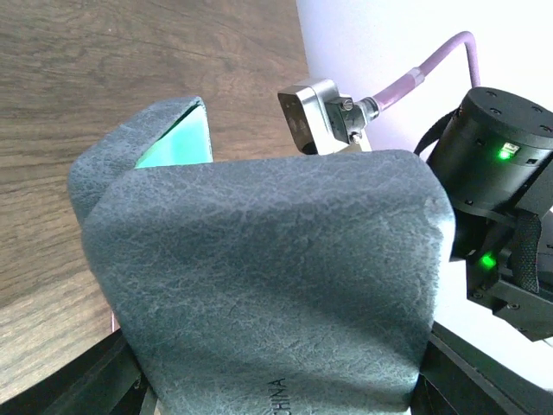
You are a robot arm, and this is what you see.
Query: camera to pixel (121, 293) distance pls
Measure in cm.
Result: 6.4 cm
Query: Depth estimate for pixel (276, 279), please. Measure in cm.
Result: 6.2 cm
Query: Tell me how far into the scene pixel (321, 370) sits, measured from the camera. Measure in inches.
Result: 2.9 in
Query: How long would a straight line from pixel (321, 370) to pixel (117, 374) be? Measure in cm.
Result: 4.2 cm
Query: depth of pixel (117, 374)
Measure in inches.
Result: 2.4 in
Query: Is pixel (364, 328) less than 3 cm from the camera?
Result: no
